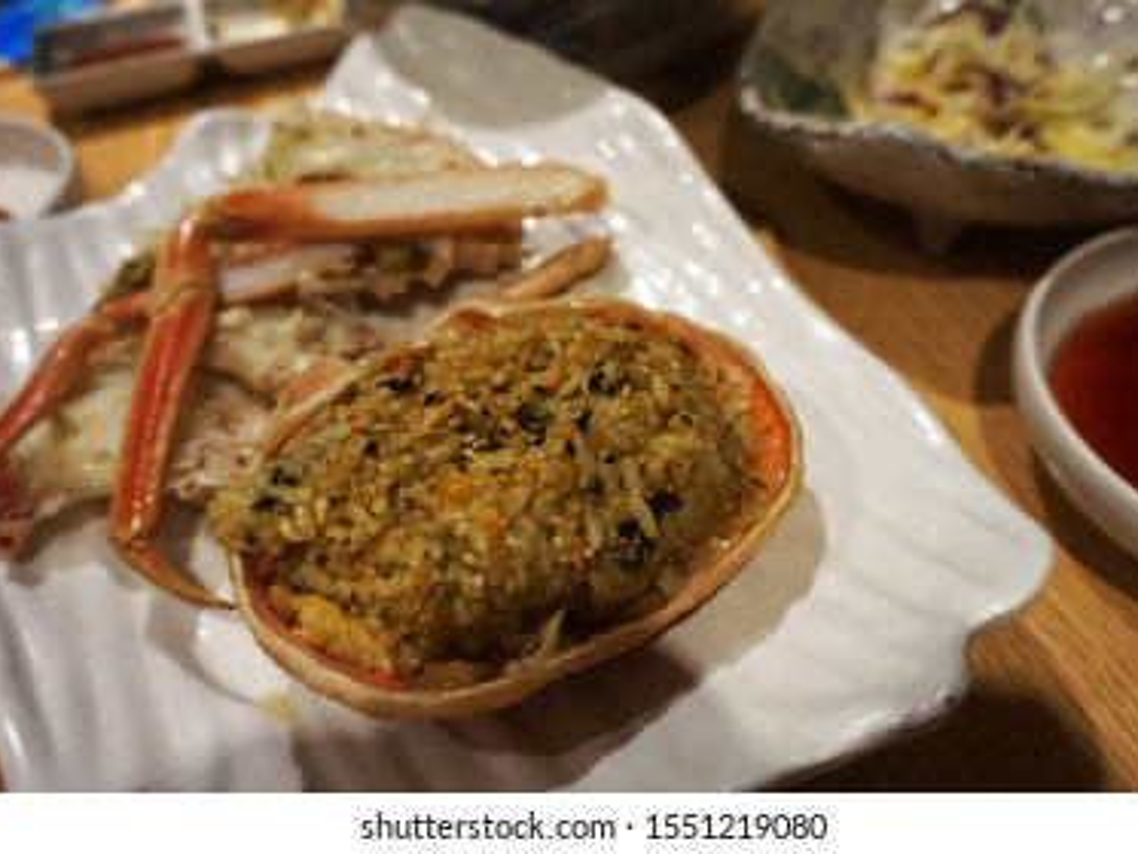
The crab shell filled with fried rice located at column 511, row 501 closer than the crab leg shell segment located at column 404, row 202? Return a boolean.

true

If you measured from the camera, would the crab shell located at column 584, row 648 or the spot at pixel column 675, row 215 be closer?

the crab shell located at column 584, row 648

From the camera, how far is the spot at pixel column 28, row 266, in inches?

15.1 in

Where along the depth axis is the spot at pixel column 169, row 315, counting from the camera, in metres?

0.340 m

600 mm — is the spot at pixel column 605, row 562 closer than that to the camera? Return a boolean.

true

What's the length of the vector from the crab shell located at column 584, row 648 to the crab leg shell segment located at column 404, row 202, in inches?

5.4 in

